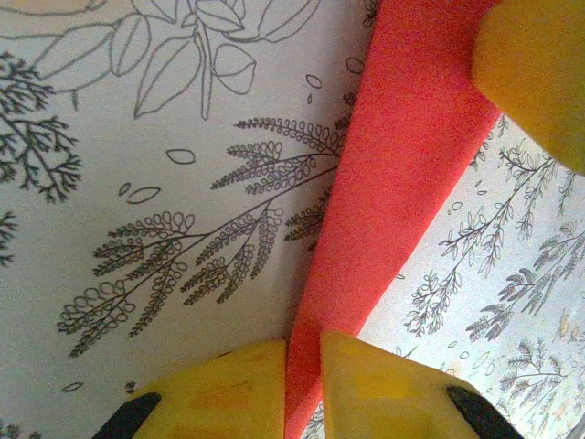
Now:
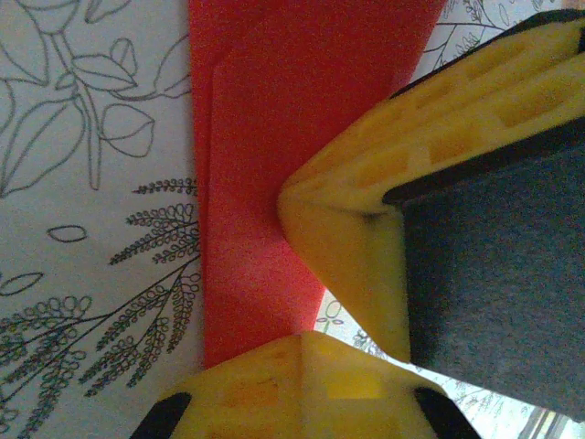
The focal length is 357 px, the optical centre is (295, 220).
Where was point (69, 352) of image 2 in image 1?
[175, 262]
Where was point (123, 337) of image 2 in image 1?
[217, 257]
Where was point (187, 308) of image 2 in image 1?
[270, 240]
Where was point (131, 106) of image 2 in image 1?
[238, 47]
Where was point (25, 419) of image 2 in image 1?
[139, 313]
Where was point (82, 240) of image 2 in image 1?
[192, 163]
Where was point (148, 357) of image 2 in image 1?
[235, 279]
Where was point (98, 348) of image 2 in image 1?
[196, 263]
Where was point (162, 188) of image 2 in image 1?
[257, 125]
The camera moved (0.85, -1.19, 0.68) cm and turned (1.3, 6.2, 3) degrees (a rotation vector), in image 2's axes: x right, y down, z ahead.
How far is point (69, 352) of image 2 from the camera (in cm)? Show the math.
In image 1: (175, 262)
Lens distortion: small
Without the rotation = (175, 262) rotated by (-1.3, -6.2, -3) degrees = (132, 280)
Disparity in y = 280 − 352 = -72 px
Pixels from centre = 280 − 220 = 60 px
Depth = (focal length × move down − pixels from centre × move ahead) / disparity = (357 × (-1.19) − 60 × 0.68) / (-72) = (-424.83 − 40.8) / (-72) = -465.63 / (-72) = 6.5 cm
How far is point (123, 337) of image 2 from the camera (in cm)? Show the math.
In image 1: (217, 257)
Lens distortion: small
Without the rotation = (217, 257) rotated by (-1.3, -6.2, -3) degrees = (177, 272)
Disparity in y = 272 − 337 = -65 px
Pixels from centre = 272 − 220 = 52 px
Depth = (focal length × move down − pixels from centre × move ahead) / disparity = (357 × (-1.19) − 52 × 0.68) / (-65) = (-424.83 − 35.36) / (-65) = -460.19 / (-65) = 7.1 cm
